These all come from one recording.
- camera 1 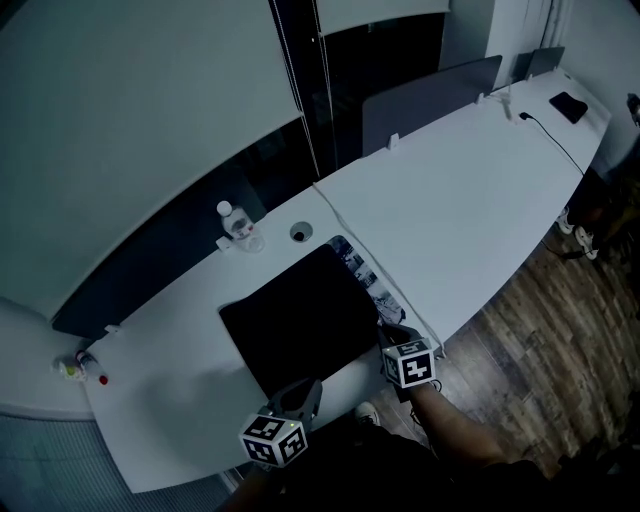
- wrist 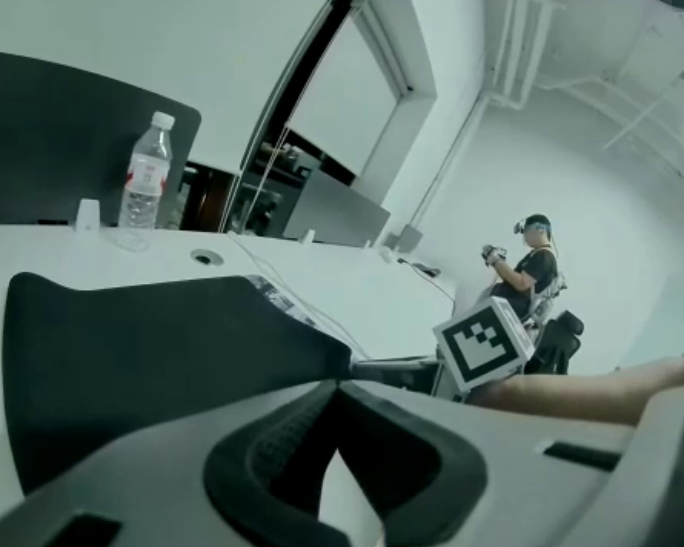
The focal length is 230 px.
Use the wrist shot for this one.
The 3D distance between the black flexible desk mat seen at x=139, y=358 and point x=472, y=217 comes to 277.4 cm.
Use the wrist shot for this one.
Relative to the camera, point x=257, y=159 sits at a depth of 78.1 cm.
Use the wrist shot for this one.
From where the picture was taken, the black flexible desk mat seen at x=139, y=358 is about 18.4 cm away.
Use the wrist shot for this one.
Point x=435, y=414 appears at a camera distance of 7.2 cm.
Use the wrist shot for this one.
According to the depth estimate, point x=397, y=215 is 181.4 cm from the camera.
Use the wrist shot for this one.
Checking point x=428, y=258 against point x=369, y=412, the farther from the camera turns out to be point x=428, y=258.
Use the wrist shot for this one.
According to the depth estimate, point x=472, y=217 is 231.7 cm from the camera.
